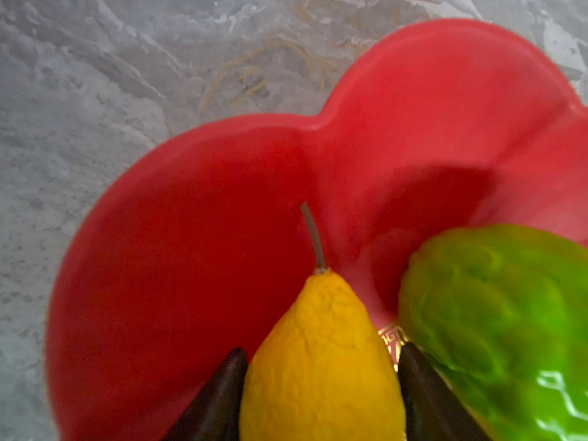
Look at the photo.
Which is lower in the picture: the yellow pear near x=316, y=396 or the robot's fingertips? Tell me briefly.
The yellow pear near x=316, y=396 is lower in the picture.

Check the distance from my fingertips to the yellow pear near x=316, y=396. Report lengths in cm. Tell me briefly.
Close to 2.5 centimeters.

